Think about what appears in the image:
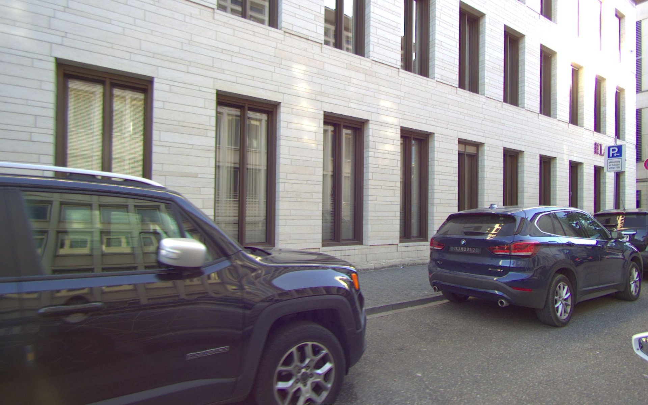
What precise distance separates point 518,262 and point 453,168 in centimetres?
622

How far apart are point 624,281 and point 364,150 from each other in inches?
221

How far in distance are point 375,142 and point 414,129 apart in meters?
1.76

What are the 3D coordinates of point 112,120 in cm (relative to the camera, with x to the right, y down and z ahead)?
(-375, -143, 583)

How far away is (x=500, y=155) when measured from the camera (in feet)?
39.1

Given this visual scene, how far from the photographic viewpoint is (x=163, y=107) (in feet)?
19.2

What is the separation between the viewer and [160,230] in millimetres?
1890

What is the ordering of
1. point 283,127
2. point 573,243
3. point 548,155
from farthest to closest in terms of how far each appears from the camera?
point 548,155 → point 283,127 → point 573,243

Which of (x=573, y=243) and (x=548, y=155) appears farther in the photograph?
(x=548, y=155)

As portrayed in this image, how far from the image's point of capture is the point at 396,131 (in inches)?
345

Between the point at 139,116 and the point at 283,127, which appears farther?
the point at 283,127

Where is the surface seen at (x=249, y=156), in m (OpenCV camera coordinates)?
(-1.70, -1.04, 7.33)

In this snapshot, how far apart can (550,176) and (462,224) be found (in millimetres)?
11135

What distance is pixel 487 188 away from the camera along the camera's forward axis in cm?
1096

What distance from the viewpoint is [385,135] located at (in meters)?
8.56

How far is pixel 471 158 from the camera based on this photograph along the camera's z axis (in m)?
11.1

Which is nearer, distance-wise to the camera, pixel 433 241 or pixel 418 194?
pixel 433 241

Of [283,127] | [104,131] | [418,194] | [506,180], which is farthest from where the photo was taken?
[506,180]

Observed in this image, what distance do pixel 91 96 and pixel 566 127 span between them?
16467 mm

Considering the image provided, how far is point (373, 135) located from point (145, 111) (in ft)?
16.5

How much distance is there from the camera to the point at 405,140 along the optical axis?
9.48 m

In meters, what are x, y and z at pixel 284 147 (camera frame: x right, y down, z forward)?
(-0.89, -1.17, 7.09)

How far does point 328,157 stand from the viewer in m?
8.42
